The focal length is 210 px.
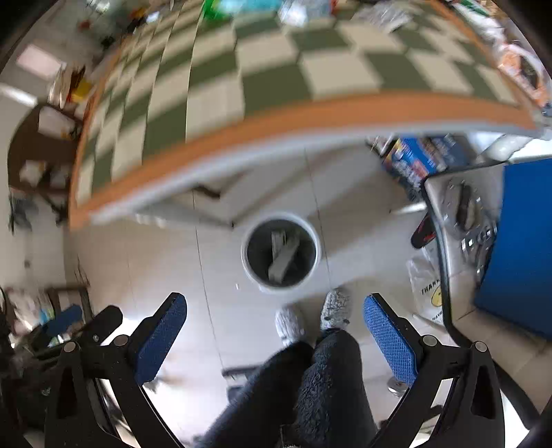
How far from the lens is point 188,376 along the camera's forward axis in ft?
3.304

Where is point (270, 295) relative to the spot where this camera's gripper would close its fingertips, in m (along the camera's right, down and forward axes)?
(-0.018, 0.226, 0.797)

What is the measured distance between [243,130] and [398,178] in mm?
825

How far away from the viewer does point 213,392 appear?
38.06 inches

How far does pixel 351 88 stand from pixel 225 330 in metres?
1.058

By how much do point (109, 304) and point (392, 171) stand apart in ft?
6.526

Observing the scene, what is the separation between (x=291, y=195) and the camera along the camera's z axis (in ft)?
3.074

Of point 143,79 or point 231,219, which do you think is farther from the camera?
point 231,219

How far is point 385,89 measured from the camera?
0.175 metres

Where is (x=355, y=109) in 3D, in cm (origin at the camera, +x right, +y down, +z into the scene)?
(8.5, -13.4, 18.2)

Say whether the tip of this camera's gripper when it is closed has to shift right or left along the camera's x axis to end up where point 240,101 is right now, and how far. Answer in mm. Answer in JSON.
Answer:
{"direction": "left", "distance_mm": 41}

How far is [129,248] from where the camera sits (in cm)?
114.8

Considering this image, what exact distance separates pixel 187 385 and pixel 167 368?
172 mm

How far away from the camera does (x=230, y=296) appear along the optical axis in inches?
38.12

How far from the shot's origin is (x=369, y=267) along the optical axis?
2.754 feet

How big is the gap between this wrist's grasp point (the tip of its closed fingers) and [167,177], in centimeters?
19.5

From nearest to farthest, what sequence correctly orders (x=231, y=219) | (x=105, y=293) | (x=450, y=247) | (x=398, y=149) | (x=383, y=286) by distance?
(x=450, y=247), (x=398, y=149), (x=383, y=286), (x=231, y=219), (x=105, y=293)

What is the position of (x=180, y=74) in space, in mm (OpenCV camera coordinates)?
(-148, -257, 238)

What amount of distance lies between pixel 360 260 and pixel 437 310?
43.8 cm

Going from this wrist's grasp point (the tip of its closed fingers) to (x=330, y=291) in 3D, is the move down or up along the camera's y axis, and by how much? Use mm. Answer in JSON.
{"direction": "down", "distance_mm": 197}

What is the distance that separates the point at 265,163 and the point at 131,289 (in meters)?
1.132

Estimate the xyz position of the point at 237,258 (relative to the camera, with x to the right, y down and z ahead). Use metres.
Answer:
(-0.170, 0.101, 0.972)

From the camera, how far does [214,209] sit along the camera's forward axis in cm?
101.9

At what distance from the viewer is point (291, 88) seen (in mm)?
198

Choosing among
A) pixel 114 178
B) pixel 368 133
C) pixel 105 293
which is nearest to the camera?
pixel 368 133

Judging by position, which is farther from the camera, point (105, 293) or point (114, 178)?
point (105, 293)

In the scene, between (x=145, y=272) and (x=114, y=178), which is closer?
(x=114, y=178)
